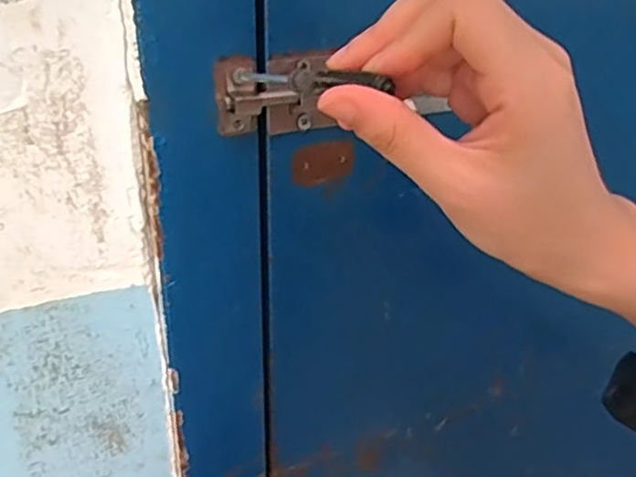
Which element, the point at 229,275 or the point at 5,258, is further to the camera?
the point at 229,275

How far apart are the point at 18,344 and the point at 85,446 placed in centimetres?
7.9

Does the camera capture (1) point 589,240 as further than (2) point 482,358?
No

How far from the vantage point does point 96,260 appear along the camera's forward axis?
316 millimetres

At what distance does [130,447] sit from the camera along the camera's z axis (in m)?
0.38

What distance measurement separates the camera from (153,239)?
0.32 meters

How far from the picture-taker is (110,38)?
0.27m

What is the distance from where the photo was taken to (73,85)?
0.913 feet

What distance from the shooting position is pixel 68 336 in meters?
0.33

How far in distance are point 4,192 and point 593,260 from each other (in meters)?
0.25

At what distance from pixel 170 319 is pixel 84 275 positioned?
48mm

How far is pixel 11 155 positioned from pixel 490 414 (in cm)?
39.8

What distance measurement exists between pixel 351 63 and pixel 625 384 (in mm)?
213

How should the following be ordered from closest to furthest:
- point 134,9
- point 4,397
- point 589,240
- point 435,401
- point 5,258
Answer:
point 589,240
point 134,9
point 5,258
point 4,397
point 435,401

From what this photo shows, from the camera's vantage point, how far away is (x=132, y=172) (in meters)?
0.30

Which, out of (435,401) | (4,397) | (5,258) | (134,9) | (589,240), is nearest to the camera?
(589,240)

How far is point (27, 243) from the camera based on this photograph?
0.30m

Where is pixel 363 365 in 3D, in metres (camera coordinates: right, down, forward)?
(0.030, 0.084, 0.429)

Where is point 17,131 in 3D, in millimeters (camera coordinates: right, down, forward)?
(-128, -46, 277)

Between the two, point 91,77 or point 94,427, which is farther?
point 94,427

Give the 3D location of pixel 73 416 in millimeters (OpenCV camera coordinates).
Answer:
(-132, 96, 350)

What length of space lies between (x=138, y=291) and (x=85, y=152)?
0.08 meters

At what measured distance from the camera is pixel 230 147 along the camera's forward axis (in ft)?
1.02
